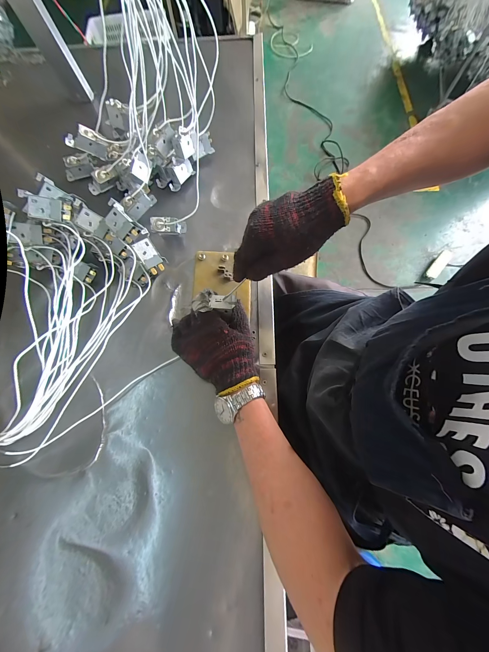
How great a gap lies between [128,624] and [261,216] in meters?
0.506

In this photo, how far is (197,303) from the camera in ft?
1.064

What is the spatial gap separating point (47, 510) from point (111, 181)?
1.833 feet

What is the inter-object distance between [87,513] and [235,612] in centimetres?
22.0

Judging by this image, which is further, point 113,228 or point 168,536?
point 113,228

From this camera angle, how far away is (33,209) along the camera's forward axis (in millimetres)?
338

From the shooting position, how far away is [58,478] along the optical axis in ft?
1.044

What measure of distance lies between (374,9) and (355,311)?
257.2 cm

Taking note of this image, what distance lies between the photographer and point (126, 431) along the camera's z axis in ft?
1.108

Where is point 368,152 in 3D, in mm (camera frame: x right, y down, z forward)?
(713, -1000, 1367)

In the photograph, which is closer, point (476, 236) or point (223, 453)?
point (223, 453)

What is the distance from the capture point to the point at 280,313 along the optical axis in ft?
1.706

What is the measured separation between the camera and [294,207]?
257 mm

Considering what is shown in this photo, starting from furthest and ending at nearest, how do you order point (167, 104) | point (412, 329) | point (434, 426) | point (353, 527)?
point (167, 104), point (353, 527), point (412, 329), point (434, 426)

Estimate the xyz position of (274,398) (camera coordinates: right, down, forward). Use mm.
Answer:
(51, 122, 398)

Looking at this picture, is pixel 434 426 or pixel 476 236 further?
pixel 476 236

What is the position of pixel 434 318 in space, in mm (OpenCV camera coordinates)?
(181, -7, 226)

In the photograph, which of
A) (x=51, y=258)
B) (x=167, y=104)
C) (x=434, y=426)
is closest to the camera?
(x=434, y=426)

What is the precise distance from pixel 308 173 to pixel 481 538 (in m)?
1.602

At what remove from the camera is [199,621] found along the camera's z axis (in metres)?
0.278

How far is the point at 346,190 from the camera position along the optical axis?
244mm

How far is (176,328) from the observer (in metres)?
0.368

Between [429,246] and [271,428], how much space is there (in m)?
1.459
